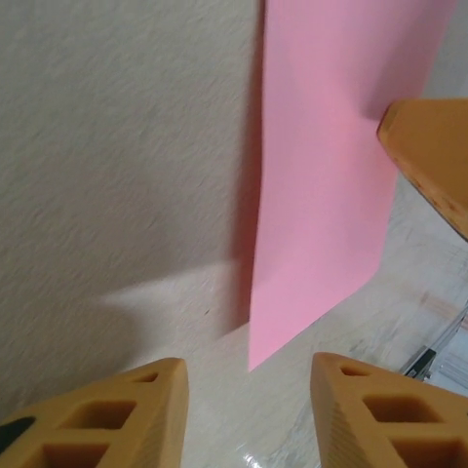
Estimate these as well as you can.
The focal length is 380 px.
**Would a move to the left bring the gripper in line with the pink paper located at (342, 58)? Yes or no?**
No.

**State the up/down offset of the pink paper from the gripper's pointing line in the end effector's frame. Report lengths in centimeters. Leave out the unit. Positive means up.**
6.9

